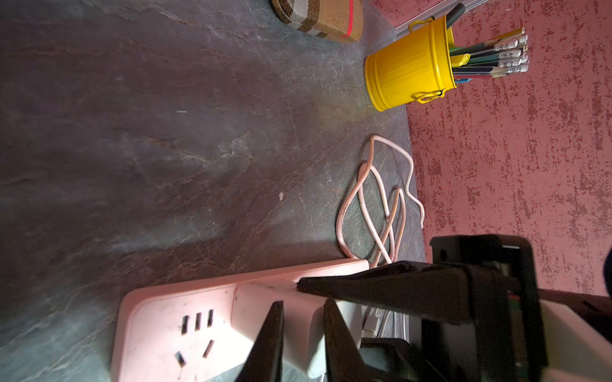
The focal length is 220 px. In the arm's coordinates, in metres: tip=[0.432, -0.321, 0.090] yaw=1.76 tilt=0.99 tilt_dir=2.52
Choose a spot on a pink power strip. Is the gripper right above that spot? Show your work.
Pink power strip: pixel (171, 307)
Going straight down, the gripper lands at: (303, 310)
Gap right in the picture ≈ -0.037 m
Gap up in the picture ≈ -0.001 m
Picture right, in the arm's axes = (cos(yaw), sin(yaw)) = (cos(1.76), sin(1.76)) = (-0.188, 0.982)
Picture up, in the arm's axes = (-sin(yaw), cos(yaw)) = (-0.982, -0.188)
Move = gap right · picture right + gap up · picture up = -0.037 · (-0.188, 0.982) + (-0.001) · (-0.982, -0.188) = (0.008, -0.036) m
Target = tip + move = (0.432, -0.321) + (0.008, -0.036) = (0.440, -0.357) m
Distance to move = √(0.008² + (-0.036)²) = 0.037 m
Lined up (within 0.02 m)? 0.037 ≥ 0.02, so no
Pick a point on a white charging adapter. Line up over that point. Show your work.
White charging adapter: pixel (302, 321)
Going straight down, the gripper lands at: (303, 310)
Gap right in the picture ≈ -0.004 m
Gap up in the picture ≈ -0.002 m
Picture right, in the arm's axes = (cos(yaw), sin(yaw)) = (cos(1.76), sin(1.76)) = (-0.188, 0.982)
Picture up, in the arm's axes = (-sin(yaw), cos(yaw)) = (-0.982, -0.188)
Move = gap right · picture right + gap up · picture up = -0.004 · (-0.188, 0.982) + (-0.002) · (-0.982, -0.188) = (0.003, -0.004) m
Target = tip + move = (0.432, -0.321) + (0.003, -0.004) = (0.435, -0.325) m
Distance to move = √(0.003² + (-0.004)²) = 0.005 m
Lined up before the move (within 0.02 m)? 0.005 < 0.02, so yes
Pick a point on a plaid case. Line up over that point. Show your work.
Plaid case: pixel (325, 17)
Going straight down, the gripper lands at: (303, 310)
Gap right in the picture ≈ 0.086 m
Gap up in the picture ≈ 0.234 m
Picture right, in the arm's axes = (cos(yaw), sin(yaw)) = (cos(1.76), sin(1.76)) = (-0.188, 0.982)
Picture up, in the arm's axes = (-sin(yaw), cos(yaw)) = (-0.982, -0.188)
Move = gap right · picture right + gap up · picture up = 0.086 · (-0.188, 0.982) + 0.234 · (-0.982, -0.188) = (-0.246, 0.040) m
Target = tip + move = (0.432, -0.321) + (-0.246, 0.040) = (0.186, -0.281) m
Distance to move = √((-0.246)² + 0.040²) = 0.249 m
Lined up before the move (within 0.02 m)? 0.249 ≥ 0.02, so no
